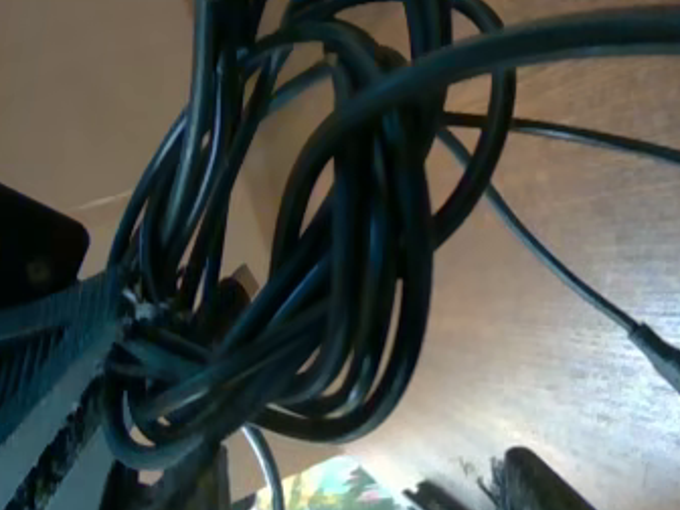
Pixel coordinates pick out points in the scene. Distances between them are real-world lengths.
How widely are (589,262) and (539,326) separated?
0.194ft

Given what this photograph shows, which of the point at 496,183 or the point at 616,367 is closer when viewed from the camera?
the point at 616,367

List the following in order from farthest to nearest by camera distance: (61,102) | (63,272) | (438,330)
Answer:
(61,102)
(438,330)
(63,272)

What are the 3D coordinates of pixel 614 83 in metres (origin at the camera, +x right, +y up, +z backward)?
(0.085, 0.053, -0.198)

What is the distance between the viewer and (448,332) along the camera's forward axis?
0.394 metres

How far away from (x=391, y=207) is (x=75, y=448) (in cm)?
8.7

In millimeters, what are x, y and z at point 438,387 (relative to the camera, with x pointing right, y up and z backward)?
(66, -89, -441)

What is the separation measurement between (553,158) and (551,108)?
0.76 inches

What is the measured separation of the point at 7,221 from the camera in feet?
0.705

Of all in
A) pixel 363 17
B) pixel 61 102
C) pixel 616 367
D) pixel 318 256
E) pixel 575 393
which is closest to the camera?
pixel 318 256

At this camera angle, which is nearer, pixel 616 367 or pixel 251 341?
pixel 251 341

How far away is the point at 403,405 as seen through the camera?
1.762ft

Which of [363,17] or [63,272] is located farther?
[363,17]

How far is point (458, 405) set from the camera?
41.6 cm

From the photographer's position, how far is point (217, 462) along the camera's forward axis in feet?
0.290

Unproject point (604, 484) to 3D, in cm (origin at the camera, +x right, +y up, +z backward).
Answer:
(11.5, -10.0, -28.2)

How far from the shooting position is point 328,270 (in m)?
0.112

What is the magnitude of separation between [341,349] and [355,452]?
2.365ft

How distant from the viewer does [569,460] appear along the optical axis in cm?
30.4

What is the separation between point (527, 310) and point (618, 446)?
2.66 inches

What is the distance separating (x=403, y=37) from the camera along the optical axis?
0.322 metres

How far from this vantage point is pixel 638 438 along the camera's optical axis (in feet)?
0.809

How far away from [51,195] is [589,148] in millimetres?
729
